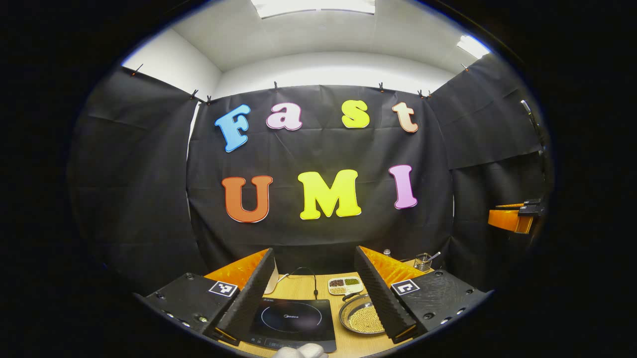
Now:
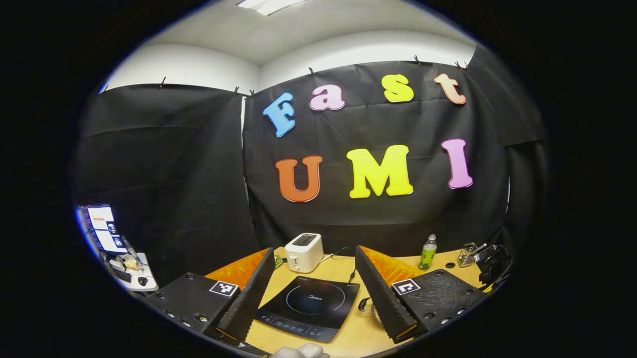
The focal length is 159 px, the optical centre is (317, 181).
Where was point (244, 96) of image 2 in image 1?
[199, 102]
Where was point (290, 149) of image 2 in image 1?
[239, 166]
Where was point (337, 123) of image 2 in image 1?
[291, 144]
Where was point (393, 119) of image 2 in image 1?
[346, 144]
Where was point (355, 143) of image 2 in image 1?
[306, 166]
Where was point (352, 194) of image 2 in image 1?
[302, 215]
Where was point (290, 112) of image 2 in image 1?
[244, 127]
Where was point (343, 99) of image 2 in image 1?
[301, 120]
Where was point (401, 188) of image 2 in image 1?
[350, 210]
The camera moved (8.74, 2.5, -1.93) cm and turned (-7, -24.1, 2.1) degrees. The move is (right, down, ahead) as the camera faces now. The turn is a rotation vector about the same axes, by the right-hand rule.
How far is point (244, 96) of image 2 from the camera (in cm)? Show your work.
In image 1: (199, 102)
Lens distortion: too large to triangulate
Depth by eye ≈ 109.6 cm
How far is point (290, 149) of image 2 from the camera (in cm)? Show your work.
In image 1: (239, 166)
Lens distortion: too large to triangulate
Depth by eye ≈ 95.2 cm
